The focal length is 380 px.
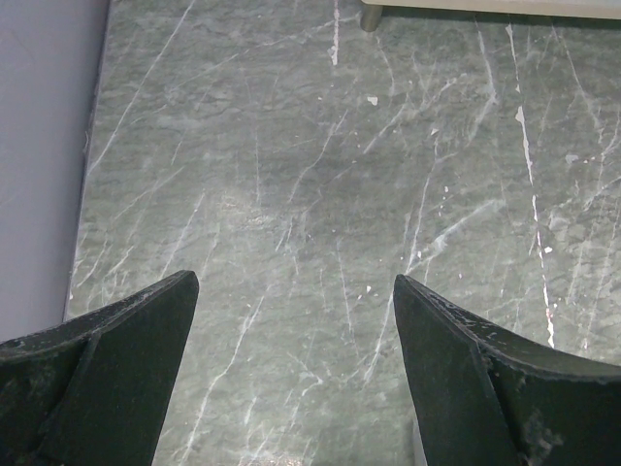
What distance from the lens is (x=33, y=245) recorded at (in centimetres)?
36.2

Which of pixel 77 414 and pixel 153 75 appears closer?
pixel 77 414

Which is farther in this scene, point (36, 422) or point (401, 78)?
point (401, 78)

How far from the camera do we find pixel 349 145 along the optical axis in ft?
1.429

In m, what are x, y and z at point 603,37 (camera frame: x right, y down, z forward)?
(0.374, -0.252, 0.479)

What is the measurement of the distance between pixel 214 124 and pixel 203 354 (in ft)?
0.831

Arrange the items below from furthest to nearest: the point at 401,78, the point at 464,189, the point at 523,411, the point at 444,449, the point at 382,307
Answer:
the point at 401,78 → the point at 464,189 → the point at 382,307 → the point at 444,449 → the point at 523,411

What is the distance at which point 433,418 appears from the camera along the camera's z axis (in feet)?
0.357

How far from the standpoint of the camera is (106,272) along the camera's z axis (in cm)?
39.6

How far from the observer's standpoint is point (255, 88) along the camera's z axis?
44.8 centimetres

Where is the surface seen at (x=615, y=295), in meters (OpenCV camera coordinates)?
(0.331, 0.065, 0.406)

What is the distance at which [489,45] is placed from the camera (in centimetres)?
47.2

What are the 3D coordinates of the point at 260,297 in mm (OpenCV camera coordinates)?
(-51, 64, 395)

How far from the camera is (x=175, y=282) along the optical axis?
0.133 metres

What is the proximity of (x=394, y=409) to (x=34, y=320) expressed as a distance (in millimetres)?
361

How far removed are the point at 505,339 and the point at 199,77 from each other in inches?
17.92

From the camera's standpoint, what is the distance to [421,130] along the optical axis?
0.442 metres

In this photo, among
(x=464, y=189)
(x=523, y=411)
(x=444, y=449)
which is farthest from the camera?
(x=464, y=189)

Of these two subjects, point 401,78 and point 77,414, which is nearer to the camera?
point 77,414

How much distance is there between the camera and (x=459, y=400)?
0.300 ft

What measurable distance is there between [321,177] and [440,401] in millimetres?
341

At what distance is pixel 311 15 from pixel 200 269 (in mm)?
342

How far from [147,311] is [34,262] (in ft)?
1.096
